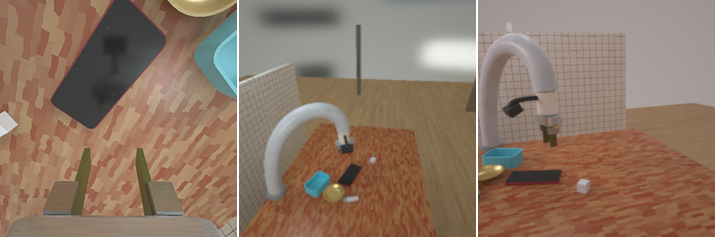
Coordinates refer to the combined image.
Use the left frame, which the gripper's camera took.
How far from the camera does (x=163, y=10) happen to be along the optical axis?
0.164 metres

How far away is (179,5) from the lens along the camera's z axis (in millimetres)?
148

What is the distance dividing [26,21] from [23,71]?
0.189 ft

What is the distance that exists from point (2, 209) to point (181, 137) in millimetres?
388

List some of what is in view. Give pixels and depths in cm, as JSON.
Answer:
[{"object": "phone", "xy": [108, 63], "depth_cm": 17.8}]

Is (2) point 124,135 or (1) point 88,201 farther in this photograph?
(1) point 88,201

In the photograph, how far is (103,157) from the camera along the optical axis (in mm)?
250

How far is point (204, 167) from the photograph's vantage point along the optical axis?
0.263 meters

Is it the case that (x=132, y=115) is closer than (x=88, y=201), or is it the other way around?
(x=132, y=115)

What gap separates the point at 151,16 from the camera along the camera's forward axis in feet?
0.544

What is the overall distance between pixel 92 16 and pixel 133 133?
162 millimetres

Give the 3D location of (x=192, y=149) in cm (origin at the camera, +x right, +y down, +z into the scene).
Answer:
(12.1, 5.2, 24.6)

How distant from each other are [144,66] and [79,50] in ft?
0.270

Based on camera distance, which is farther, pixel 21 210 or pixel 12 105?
pixel 21 210

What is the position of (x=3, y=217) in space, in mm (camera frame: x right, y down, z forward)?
(-254, 219, 316)

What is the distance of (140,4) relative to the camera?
0.528 ft

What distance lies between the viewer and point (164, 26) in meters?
0.170

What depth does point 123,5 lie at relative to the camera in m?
0.154
